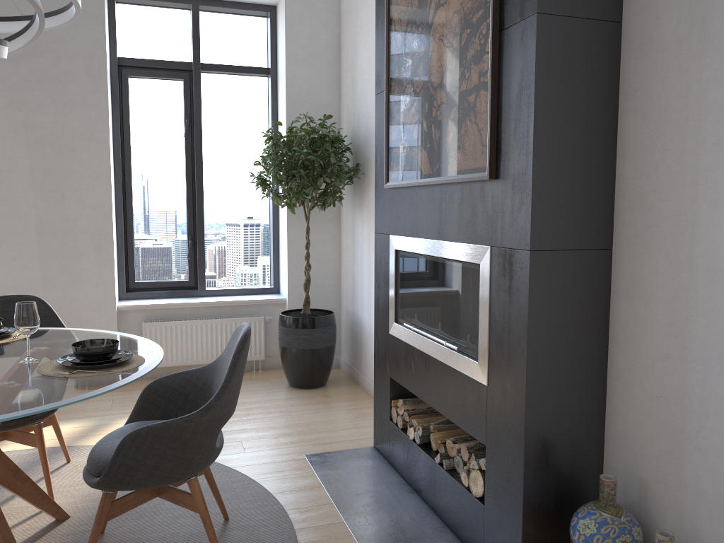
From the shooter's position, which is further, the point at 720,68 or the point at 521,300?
the point at 521,300

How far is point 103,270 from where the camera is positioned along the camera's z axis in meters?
4.64

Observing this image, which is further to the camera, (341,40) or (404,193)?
(341,40)

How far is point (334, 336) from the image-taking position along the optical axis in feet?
15.3

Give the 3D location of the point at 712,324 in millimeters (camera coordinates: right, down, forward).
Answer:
(968, 148, 1733)

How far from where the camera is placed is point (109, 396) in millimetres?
4469

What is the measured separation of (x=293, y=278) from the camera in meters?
5.09

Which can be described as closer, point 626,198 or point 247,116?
point 626,198

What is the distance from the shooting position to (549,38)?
195 centimetres

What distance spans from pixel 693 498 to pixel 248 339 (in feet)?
4.97

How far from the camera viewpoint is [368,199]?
448 centimetres

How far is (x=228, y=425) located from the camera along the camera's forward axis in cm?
388

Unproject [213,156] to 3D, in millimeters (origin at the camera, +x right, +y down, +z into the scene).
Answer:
(-1241, -963, 5254)

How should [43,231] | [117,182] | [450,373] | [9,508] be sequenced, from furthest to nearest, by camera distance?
[117,182]
[43,231]
[9,508]
[450,373]

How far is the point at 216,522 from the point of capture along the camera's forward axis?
105 inches

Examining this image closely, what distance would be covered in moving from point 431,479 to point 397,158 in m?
1.50

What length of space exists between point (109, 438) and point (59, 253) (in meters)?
2.61

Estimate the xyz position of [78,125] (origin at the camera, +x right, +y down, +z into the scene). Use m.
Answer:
(-2.03, -1.05, 4.49)

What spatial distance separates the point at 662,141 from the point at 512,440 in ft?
3.52

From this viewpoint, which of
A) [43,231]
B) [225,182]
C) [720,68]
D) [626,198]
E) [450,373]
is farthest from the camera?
[225,182]

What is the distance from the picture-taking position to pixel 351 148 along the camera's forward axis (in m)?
4.83

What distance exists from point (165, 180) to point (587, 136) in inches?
154

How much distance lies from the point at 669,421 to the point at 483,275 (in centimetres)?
76
